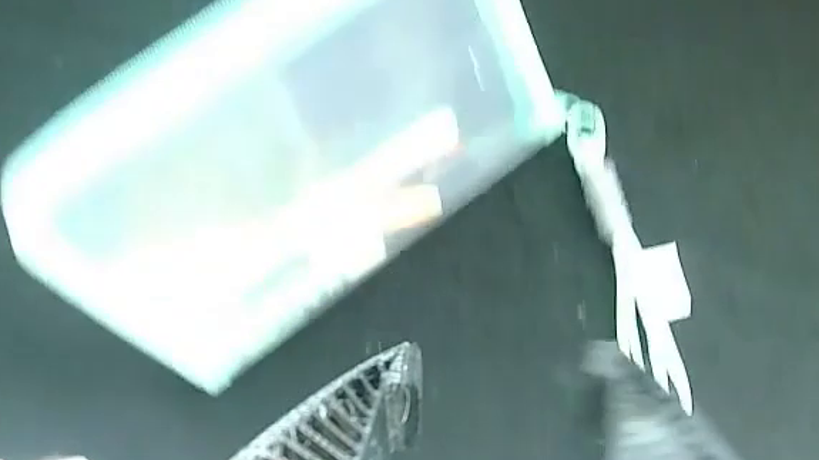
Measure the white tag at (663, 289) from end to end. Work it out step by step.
Real size ~ 4.0 cm
Edges: (651, 247), (672, 321)
Apparent size = sqrt((672 - 651)**2 + (321 - 247)**2) = 77 px
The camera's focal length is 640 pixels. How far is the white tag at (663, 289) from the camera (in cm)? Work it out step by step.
Depth = focal length * real size / apparent size = 640 * 4.0 / 77 = 33.2 cm
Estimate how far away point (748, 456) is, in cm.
31.3
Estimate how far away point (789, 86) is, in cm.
35.1
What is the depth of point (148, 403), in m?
0.353
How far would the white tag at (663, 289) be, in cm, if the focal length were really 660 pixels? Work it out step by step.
Depth = focal length * real size / apparent size = 660 * 4.0 / 77 = 34.3 cm
